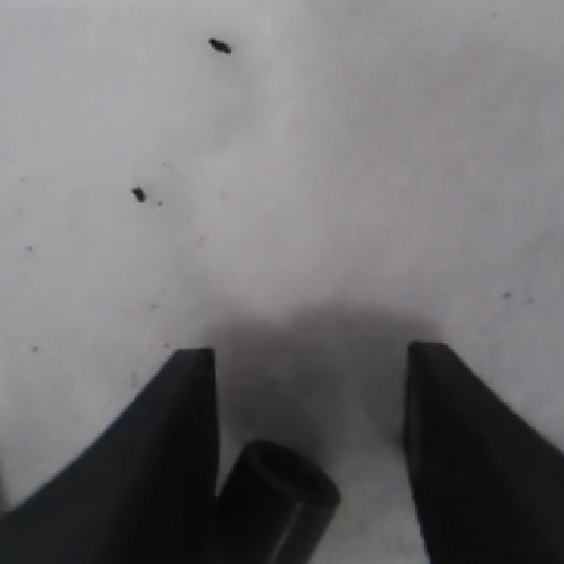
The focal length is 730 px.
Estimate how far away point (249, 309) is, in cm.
12.8
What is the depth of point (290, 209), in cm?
12.8
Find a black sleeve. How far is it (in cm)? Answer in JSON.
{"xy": [279, 501], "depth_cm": 10.6}
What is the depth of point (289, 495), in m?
0.11
